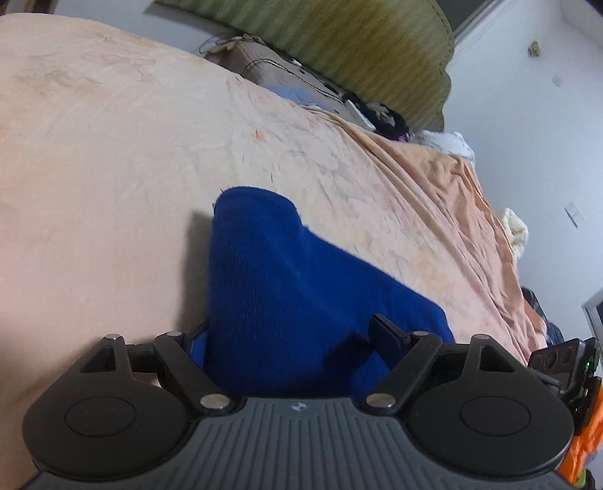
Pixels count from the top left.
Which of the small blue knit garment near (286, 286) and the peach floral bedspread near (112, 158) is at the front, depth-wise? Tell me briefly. The small blue knit garment, I think.
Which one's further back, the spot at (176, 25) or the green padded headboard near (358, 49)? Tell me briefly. That's the green padded headboard near (358, 49).
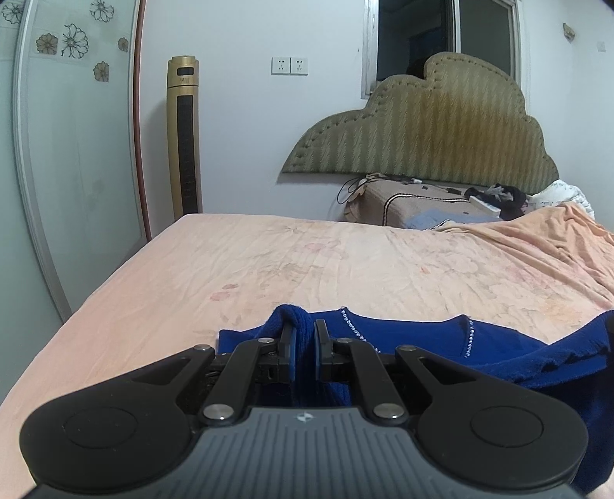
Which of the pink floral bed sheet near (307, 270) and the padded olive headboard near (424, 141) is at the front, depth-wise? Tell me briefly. The pink floral bed sheet, I think.
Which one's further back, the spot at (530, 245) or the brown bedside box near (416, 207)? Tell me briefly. That's the brown bedside box near (416, 207).
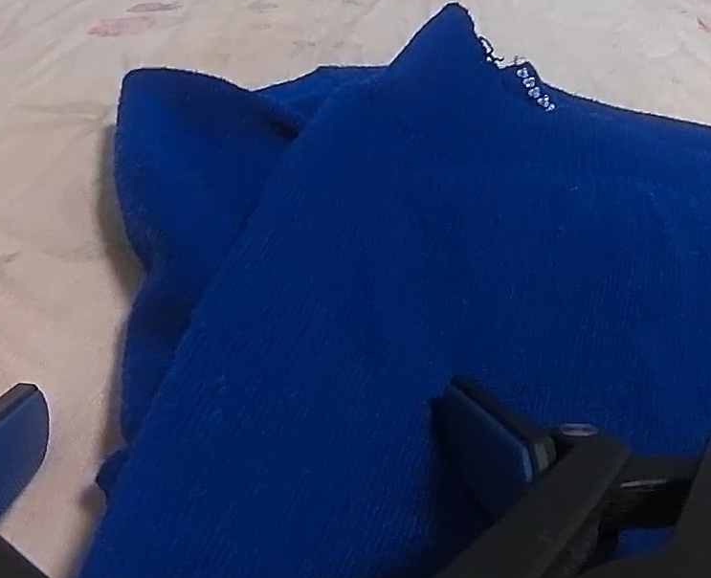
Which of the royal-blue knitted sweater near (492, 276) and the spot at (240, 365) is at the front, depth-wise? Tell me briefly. The spot at (240, 365), I think.
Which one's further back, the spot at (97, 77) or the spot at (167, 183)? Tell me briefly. That's the spot at (97, 77).
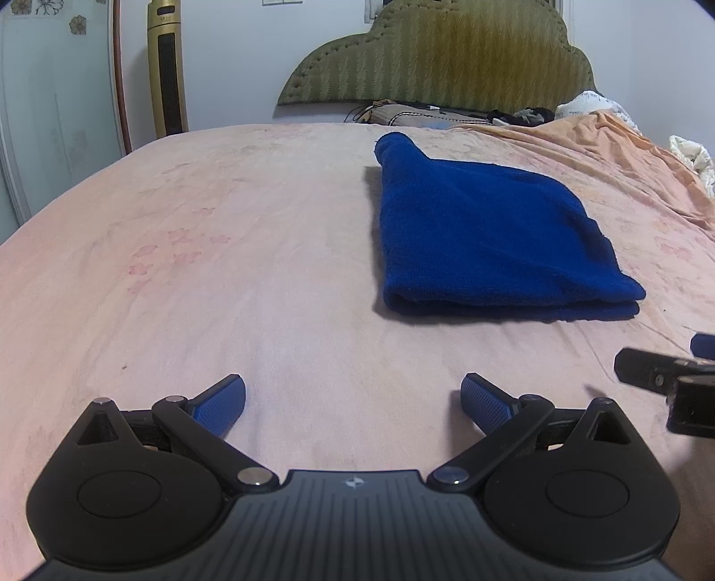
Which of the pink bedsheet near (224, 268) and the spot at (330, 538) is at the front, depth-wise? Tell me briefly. The spot at (330, 538), I think.
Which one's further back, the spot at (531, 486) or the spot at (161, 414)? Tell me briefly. That's the spot at (161, 414).
